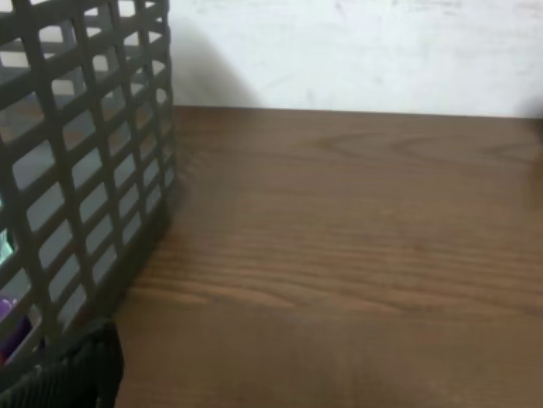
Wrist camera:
Input: Robot, how far forward along the gripper's axis is the tall grey plastic basket near (x=27, y=93) from your fingertips in centimetres?
Output: 11.5 centimetres
Input: Left of the end effector or right of it, where's the tall grey plastic basket near (x=27, y=93)?
Output: Left
